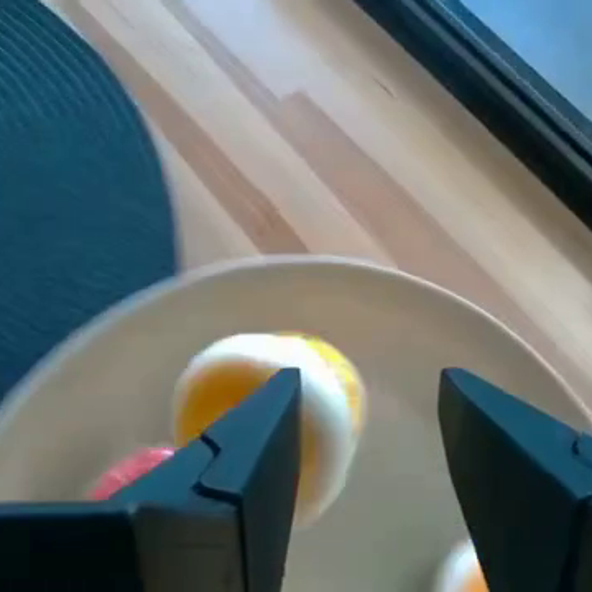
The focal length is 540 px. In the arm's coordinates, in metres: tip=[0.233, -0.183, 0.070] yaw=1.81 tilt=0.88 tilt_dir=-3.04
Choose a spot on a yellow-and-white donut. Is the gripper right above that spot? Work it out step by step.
Yellow-and-white donut: at (314, 395)
Spot straight below the gripper: (346, 434)
Offset right in the picture ≈ -0.010 m
Offset up in the picture ≈ 0.007 m
Picture right, in the arm's axes = (cos(yaw), sin(yaw)) = (cos(1.81), sin(1.81)) = (-0.237, 0.972)
Picture up, in the arm's axes = (-sin(yaw), cos(yaw)) = (-0.972, -0.237)
Move = offset right × picture right + offset up × picture up = -0.010 × (-0.237, 0.972) + 0.007 × (-0.972, -0.237) = (-0.004, -0.011) m
New position = tip + move = (0.233, -0.183) + (-0.004, -0.011) = (0.229, -0.194) m
Length of the move = √((-0.004)² + (-0.011)²) = 0.012 m
Lined up (within 0.02 m)? 0.012 < 0.02, so yes
